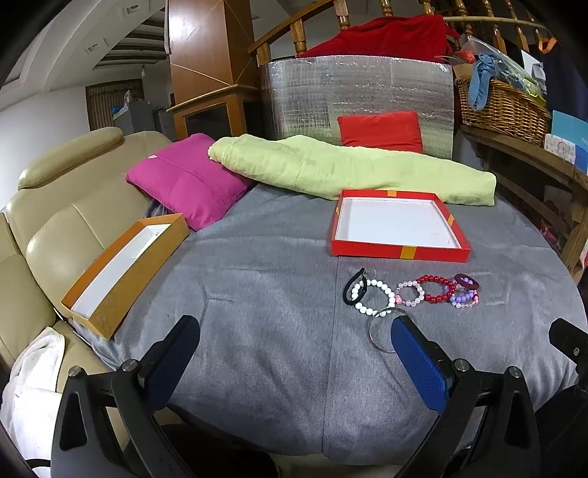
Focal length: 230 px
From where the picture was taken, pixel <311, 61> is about 32.5 inches away.
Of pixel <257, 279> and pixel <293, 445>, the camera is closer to pixel <293, 445>.
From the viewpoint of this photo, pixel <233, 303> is 13.1 inches away.
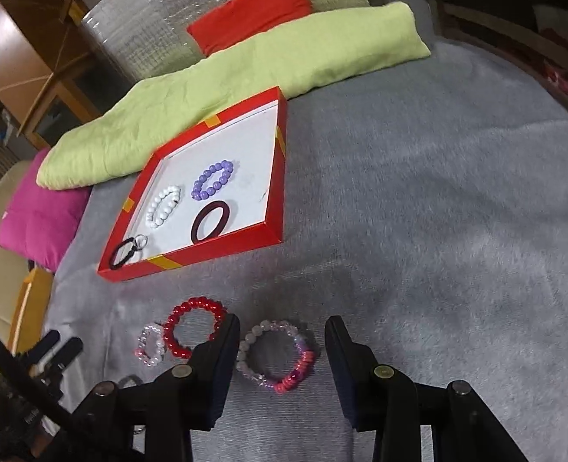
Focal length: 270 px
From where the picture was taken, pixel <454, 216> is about 6.7 inches away.
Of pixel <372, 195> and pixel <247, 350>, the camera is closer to pixel <247, 350>.
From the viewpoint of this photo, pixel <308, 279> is 7.5 inches away.
